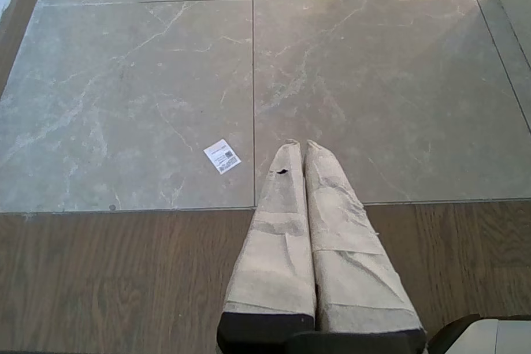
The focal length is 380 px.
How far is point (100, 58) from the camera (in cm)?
93.2
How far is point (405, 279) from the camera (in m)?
0.686
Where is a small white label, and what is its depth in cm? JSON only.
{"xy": [223, 157], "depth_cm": 80.2}
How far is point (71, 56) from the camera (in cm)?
93.3
